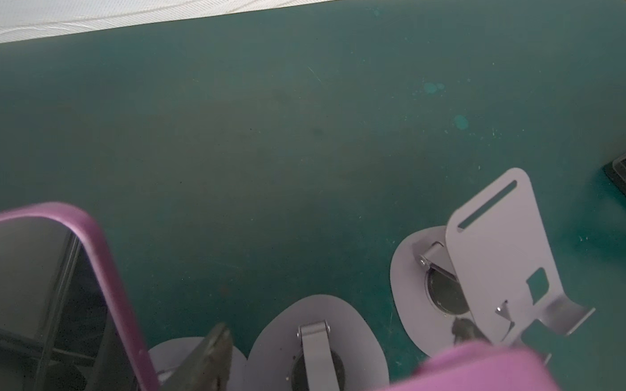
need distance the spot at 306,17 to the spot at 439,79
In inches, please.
approx. 6.0 inches

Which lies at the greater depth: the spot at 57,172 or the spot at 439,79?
the spot at 439,79

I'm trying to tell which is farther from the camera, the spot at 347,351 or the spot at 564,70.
the spot at 564,70

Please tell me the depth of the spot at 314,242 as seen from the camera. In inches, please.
approx. 8.8 inches

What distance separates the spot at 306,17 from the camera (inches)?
approx. 12.2 inches

